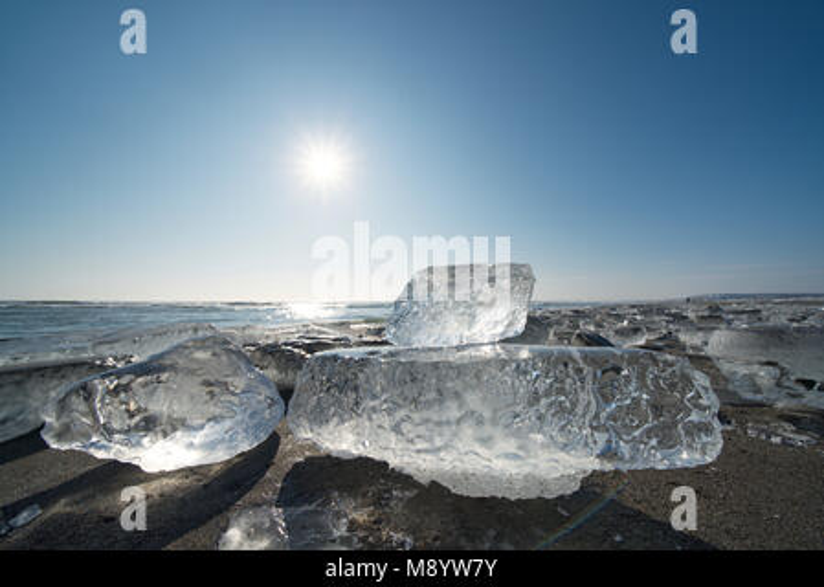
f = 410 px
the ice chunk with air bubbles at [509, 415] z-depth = 449 mm.
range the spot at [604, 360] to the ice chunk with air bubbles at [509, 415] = 129 mm.
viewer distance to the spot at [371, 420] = 477 mm.
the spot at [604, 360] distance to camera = 465 mm.
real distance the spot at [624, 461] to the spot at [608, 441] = 26 mm.
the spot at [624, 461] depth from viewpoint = 442 mm.
